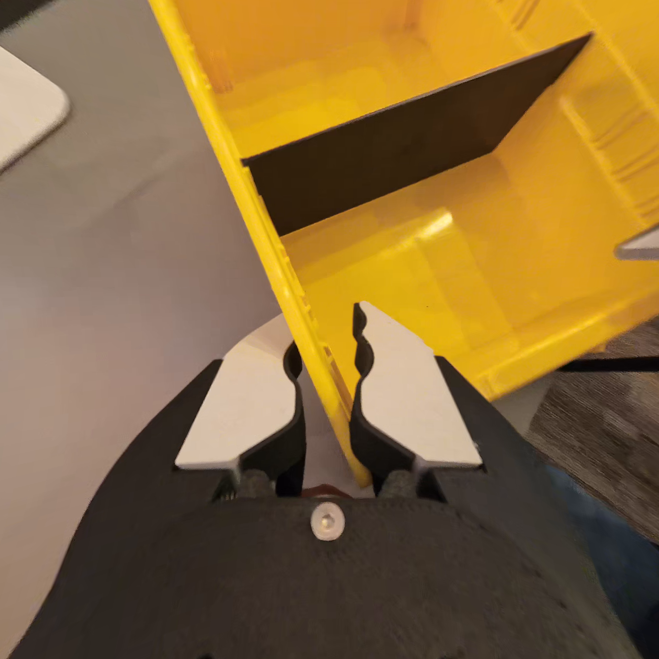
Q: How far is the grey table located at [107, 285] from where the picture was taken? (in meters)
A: 0.208m
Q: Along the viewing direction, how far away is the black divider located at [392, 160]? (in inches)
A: 6.7in
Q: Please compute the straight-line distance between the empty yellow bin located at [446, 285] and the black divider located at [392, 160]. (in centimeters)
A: 9.1cm
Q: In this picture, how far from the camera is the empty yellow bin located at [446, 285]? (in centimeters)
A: 19.9cm
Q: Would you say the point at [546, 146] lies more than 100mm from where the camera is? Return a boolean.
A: true
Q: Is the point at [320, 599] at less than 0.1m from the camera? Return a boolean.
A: true
